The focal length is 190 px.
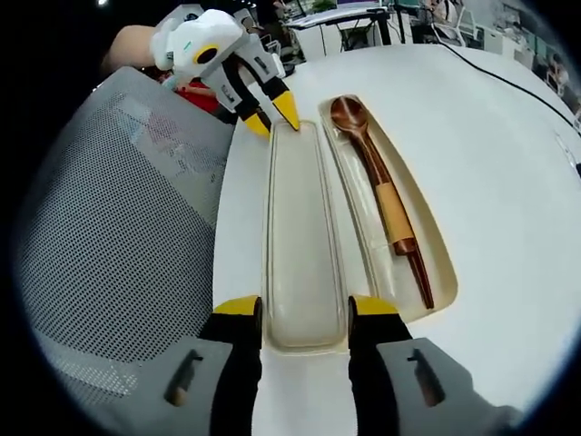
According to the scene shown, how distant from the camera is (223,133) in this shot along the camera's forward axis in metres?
0.295

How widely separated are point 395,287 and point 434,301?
0.031 m

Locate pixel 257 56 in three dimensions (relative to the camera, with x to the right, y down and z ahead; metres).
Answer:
(-0.048, -0.174, 0.158)

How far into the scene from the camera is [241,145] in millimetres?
269

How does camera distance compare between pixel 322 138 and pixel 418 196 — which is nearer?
pixel 418 196

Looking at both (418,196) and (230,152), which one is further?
(230,152)

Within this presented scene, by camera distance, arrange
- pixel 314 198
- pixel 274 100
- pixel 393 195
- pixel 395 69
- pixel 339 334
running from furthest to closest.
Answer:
pixel 395 69
pixel 274 100
pixel 314 198
pixel 393 195
pixel 339 334

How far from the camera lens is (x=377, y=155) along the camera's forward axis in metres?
0.152

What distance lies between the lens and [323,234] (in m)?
0.146

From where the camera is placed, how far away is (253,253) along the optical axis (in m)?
0.170

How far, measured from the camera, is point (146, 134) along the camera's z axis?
17.5 centimetres

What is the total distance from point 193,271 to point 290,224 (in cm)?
12.6

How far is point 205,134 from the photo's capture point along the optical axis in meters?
0.262

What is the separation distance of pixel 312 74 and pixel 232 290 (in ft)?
1.342

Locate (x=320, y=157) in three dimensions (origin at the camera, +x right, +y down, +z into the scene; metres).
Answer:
(0.021, -0.055, 0.186)

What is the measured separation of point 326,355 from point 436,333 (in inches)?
3.11

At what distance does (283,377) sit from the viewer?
0.106 m

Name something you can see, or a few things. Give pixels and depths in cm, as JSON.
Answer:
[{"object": "brown wooden spoon", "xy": [363, 146], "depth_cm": 16.0}]
